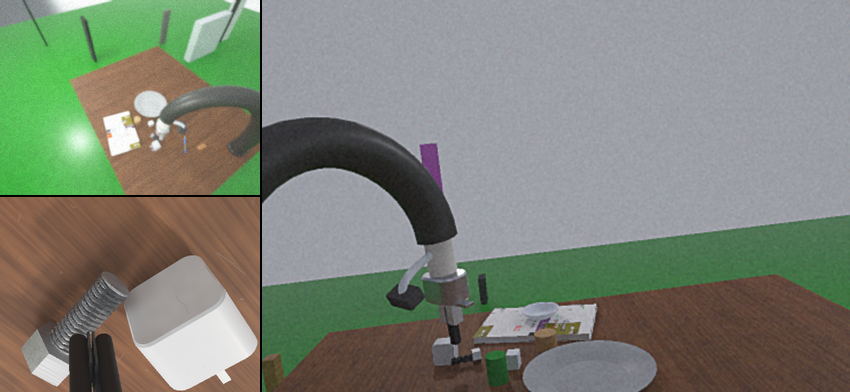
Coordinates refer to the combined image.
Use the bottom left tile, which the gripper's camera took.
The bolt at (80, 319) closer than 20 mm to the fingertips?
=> No.
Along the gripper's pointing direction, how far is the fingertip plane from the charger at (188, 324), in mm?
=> Approximately 6 mm.
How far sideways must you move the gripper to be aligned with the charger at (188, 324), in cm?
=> Right: 3.7 cm.
